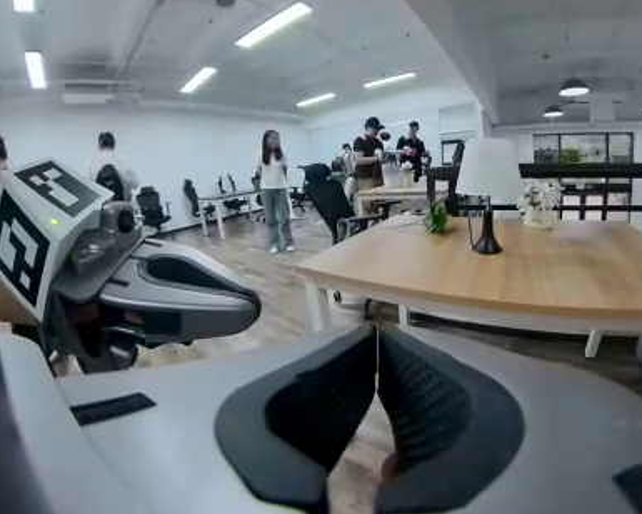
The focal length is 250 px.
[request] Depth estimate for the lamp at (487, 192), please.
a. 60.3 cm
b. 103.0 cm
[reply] a
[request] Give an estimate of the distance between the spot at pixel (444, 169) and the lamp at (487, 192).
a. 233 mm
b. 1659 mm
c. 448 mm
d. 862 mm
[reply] d
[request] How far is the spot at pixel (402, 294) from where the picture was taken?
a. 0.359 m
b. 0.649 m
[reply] b
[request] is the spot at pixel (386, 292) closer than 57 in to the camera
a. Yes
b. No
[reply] a
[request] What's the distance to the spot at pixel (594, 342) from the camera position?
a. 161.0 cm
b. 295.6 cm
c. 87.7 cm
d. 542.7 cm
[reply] c
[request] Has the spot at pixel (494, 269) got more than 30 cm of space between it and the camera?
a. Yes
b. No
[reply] a
